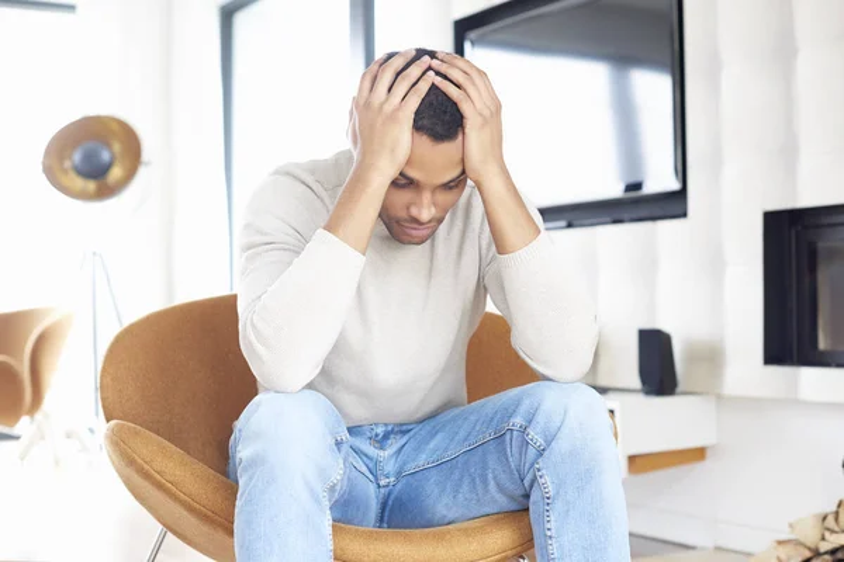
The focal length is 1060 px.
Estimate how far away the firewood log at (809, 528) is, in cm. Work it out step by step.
Edge pixels: (789, 530), (824, 530)
True span ≈ 8.1 cm
Span in pixels = 824 - 789 = 35 px
Depth = focal length × true span / span in pixels = 1060 × 8.1 / 35 = 245.3 cm
